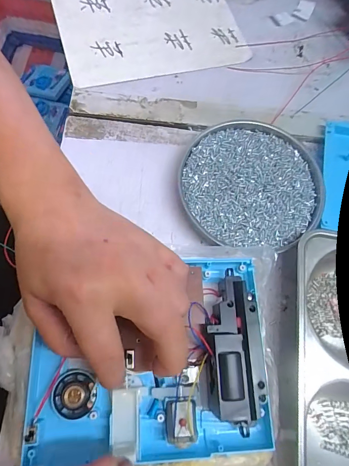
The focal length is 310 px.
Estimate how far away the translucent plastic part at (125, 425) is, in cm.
20.8
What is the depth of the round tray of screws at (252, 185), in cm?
30.1
